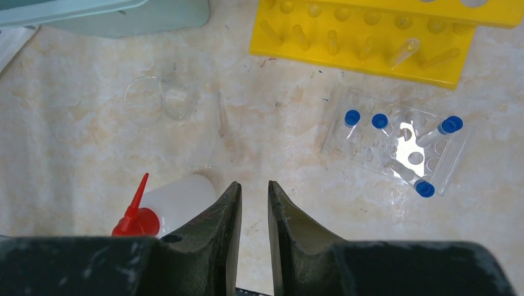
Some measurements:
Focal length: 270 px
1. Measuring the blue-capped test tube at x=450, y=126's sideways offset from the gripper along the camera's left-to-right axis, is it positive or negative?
positive
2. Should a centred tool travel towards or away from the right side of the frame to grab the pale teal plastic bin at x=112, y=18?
away from
